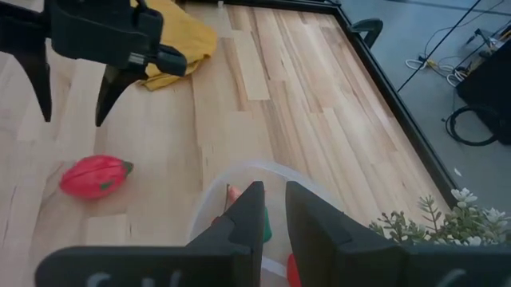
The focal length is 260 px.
1. Can you see if the red strawberry-like toy located at x=98, y=174 is left of the fingertips? (Y/N)
Y.
2. Distance, please: fingertips to the container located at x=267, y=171. No need to be exact. Write numbers in words.
Twenty-eight centimetres.
3. Is the red strawberry-like toy located at x=98, y=174 still farther away than 9 centimetres along the line the tool tip is pointing? (Y/N)
Y.
